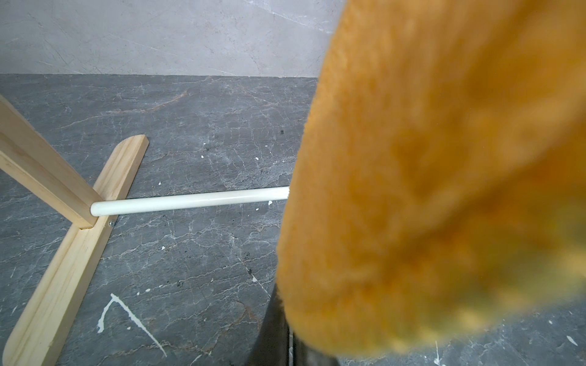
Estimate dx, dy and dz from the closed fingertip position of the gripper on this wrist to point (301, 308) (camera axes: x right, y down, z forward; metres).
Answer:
(0.003, -0.006, -0.023)

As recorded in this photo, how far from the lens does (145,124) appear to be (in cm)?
30.8

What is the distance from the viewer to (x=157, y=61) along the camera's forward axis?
403 mm

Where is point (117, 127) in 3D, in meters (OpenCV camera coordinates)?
(-0.257, -0.065, 0.300)

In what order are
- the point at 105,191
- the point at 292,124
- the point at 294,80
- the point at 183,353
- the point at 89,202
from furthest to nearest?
the point at 294,80 > the point at 292,124 > the point at 105,191 > the point at 89,202 > the point at 183,353

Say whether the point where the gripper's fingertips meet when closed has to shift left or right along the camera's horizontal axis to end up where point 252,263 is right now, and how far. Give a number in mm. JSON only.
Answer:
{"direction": "left", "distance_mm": 37}

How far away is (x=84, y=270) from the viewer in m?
0.170

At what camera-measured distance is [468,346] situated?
163 mm

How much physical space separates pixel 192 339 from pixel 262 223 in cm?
10.3

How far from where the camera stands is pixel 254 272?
18.8 cm

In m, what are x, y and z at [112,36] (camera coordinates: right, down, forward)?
(-0.325, -0.234, 0.368)

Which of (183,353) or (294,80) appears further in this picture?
(294,80)

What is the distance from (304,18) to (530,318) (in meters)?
0.484

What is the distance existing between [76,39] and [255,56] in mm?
314

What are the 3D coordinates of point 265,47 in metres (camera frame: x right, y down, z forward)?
(-0.053, -0.241, 0.413)

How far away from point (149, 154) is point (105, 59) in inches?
10.71

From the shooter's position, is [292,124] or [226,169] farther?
[292,124]

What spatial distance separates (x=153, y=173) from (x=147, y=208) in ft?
0.220

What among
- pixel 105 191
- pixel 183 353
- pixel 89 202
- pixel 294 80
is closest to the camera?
pixel 183 353

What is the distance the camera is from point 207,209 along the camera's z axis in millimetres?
225

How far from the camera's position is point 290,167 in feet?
0.893

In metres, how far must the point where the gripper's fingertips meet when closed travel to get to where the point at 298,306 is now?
0.023

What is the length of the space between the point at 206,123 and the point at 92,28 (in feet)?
0.900

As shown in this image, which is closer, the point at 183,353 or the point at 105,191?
the point at 183,353

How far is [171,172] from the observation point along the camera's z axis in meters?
0.254

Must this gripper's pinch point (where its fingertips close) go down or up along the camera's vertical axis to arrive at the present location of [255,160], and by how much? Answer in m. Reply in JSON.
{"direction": "up", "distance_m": 0.070}

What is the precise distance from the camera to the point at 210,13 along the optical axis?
1.197 feet
